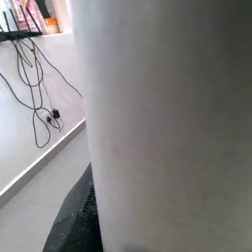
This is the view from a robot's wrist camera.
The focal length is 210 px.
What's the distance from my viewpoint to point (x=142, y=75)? around 4.7cm
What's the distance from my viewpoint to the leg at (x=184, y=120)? around 4.8cm
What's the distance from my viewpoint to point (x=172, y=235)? around 6.1cm
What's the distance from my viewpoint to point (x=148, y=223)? around 6.1cm
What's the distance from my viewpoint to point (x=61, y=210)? around 6.9cm
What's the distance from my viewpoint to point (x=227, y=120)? around 4.6cm
